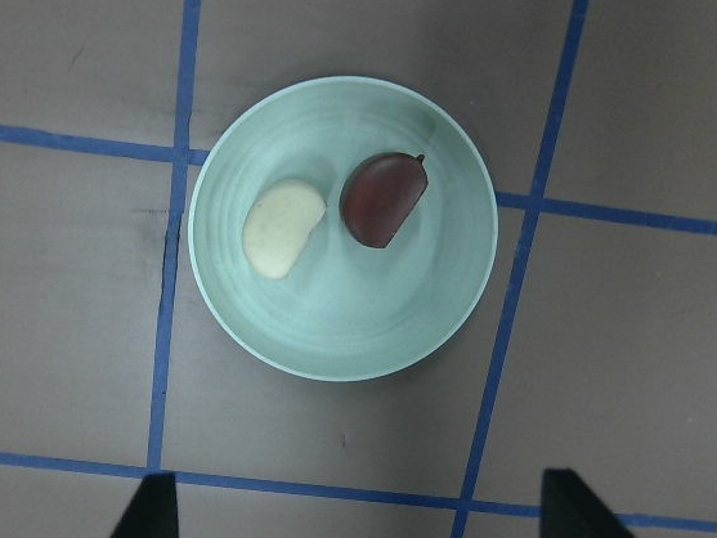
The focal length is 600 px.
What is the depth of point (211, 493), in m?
0.456
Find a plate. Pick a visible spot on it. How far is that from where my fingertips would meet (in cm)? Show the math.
Where the fingertips would meet: pixel (354, 486), depth ≈ 16.0 cm
Plate: pixel (358, 312), depth ≈ 42.0 cm
Ahead = object depth - fingertip depth = 42.0 - 16.0 = 26.0 cm
Right of the fingertips ≈ 2.2 cm
Down from the fingertips ≈ -2.8 cm
Straight-line distance = √(ahead² + right² + down²) = √(26.0² + 2.2² + (-2.8)²) = 26.2 cm
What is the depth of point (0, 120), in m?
0.383
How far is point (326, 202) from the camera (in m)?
0.400
